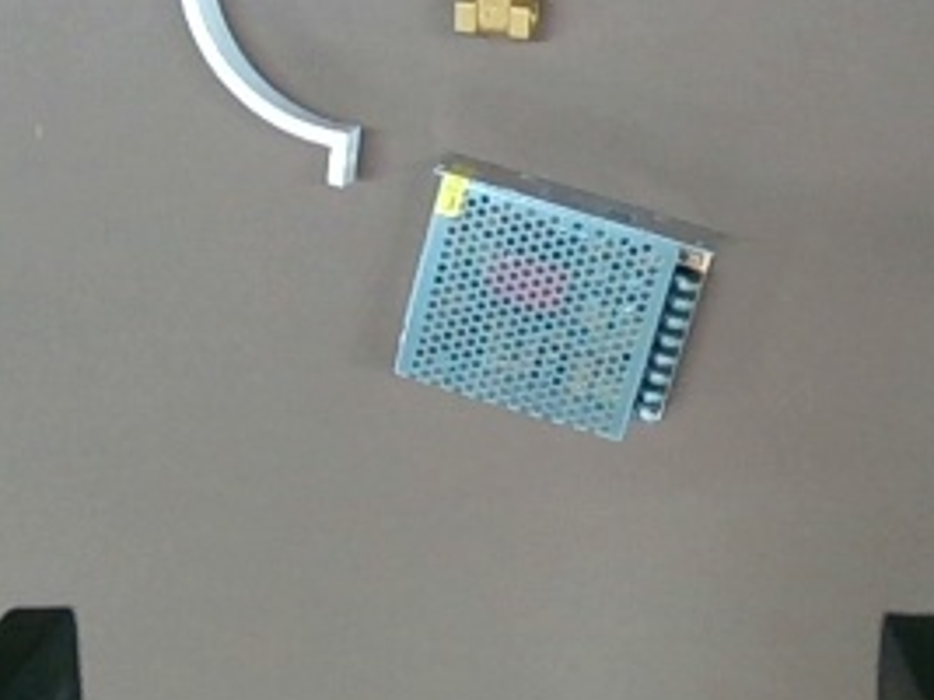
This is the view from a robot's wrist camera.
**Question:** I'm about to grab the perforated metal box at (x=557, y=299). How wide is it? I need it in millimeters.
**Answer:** ~124 mm

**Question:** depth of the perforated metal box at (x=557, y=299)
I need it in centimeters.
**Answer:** ~61 cm

